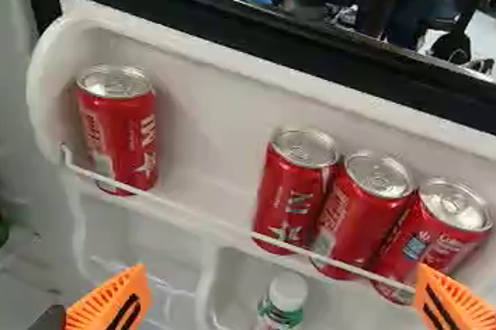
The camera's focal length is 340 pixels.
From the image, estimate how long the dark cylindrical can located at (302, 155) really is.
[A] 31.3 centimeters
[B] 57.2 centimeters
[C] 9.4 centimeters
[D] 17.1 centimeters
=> [C] 9.4 centimeters
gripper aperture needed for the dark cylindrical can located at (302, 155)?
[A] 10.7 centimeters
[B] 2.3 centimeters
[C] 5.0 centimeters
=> [C] 5.0 centimeters
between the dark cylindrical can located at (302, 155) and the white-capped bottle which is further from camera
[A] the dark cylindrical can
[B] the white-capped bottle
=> [B] the white-capped bottle
